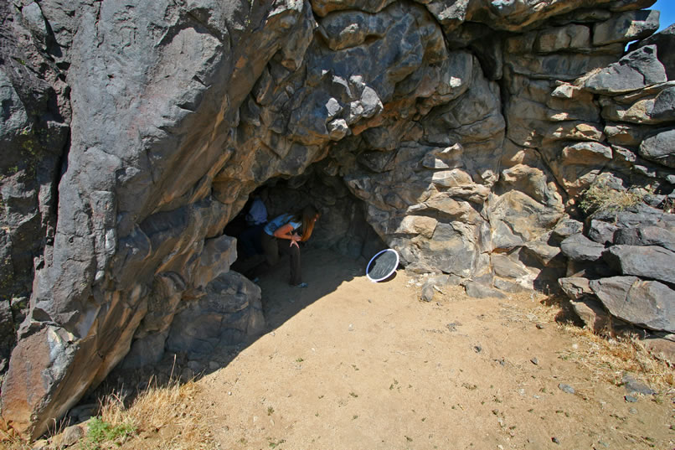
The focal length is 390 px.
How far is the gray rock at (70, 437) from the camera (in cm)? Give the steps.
Endpoints: (54, 447), (82, 427)
Real size ≈ 28.2 cm
Size in the image = sqrt((82 - 54)^2 + (447 - 427)^2) = 34 px
Depth = focal length * real size / size in the image = 390 * 28.2 / 34 = 323.5 cm
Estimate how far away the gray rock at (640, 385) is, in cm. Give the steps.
Endpoints: (622, 377), (655, 393)
Real size ≈ 36.9 cm
Size in the image = sqrt((655 - 622)^2 + (393 - 377)^2) = 37 px
Depth = focal length * real size / size in the image = 390 * 36.9 / 37 = 388.9 cm
